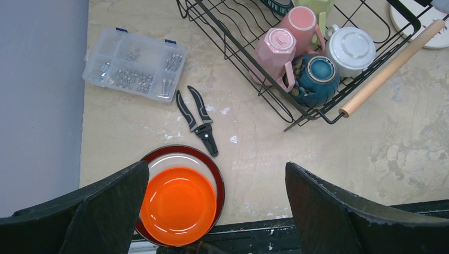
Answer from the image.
With a reach of 20 cm from the fingertips, would the gripper be unable to touch the teal bowl near 317,74 without moving the arm?
a. Yes
b. No
Answer:
a
In relation to the dark red-rimmed plate near 218,177, is the teal bowl near 317,74 right or left in the image?
a. right
b. left
Answer:
a
Judging by the image, which way, down or up, should the teal bowl near 317,74 go to reach the orange plate near 177,206?
a. up
b. down
Answer:
b
